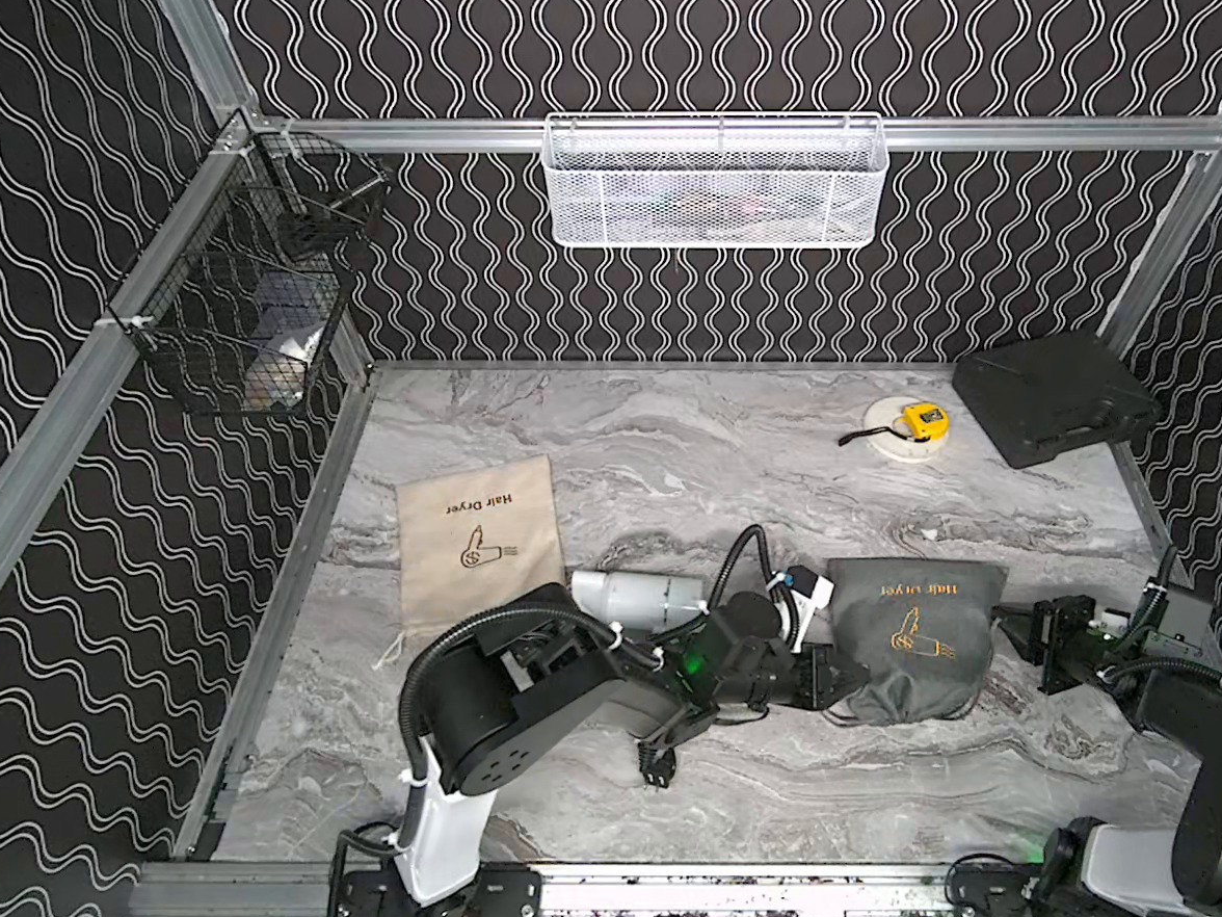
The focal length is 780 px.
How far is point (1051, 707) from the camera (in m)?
0.892
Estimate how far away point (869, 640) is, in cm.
89.0
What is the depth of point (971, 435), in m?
1.147
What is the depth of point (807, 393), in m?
1.199
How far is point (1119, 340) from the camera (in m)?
1.186
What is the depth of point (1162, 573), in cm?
73.7
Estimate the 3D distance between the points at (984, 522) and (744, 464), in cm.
33.6
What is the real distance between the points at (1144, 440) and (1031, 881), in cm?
67.3
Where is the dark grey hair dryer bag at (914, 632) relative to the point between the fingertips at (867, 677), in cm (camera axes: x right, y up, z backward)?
6.1, 4.3, -2.7
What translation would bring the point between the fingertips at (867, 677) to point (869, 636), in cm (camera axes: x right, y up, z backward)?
1.3, 3.4, -4.5
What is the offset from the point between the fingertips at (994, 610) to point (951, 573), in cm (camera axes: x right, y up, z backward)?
-4.4, 4.1, -2.2
